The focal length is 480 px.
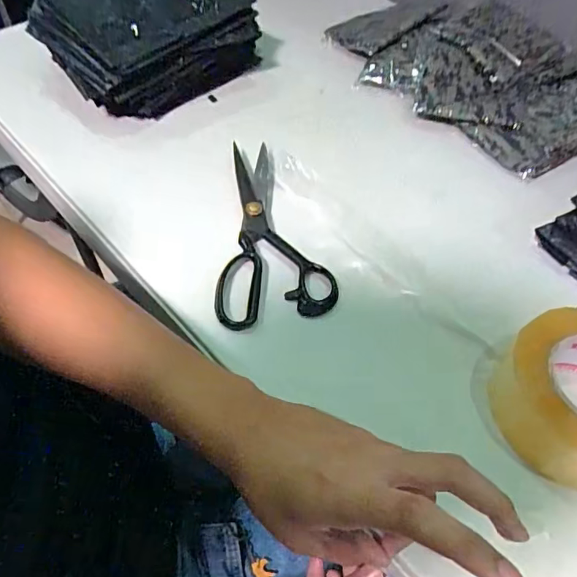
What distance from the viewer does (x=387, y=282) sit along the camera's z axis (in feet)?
1.51

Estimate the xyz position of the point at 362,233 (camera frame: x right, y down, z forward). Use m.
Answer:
(0.073, -0.052, 0.495)

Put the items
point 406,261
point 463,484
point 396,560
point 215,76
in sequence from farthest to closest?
point 215,76 > point 406,261 > point 396,560 > point 463,484

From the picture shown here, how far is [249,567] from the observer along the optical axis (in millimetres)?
432

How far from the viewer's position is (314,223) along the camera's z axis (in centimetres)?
50.3

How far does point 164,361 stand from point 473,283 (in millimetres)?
295

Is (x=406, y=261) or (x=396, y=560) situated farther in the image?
(x=406, y=261)

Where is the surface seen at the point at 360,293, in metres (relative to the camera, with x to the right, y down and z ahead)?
(0.066, 0.007, 0.452)

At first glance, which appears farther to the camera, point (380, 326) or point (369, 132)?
point (369, 132)

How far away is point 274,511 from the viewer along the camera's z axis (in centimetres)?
27.5

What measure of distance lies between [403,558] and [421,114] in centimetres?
49.1

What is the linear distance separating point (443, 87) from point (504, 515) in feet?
1.68

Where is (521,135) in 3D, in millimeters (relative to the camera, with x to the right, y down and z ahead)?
(262, -169, 575)

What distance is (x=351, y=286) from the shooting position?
45.6 centimetres

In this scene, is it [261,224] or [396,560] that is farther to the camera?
[261,224]

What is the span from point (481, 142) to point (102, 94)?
43.3 centimetres

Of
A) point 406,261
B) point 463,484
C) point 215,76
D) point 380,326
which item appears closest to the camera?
point 463,484

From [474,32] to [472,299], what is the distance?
37.0 cm

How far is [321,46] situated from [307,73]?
60 millimetres

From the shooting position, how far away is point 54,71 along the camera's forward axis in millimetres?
654

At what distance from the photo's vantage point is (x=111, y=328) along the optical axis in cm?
32.4

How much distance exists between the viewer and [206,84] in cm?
63.1

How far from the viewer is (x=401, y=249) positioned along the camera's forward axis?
1.596 ft
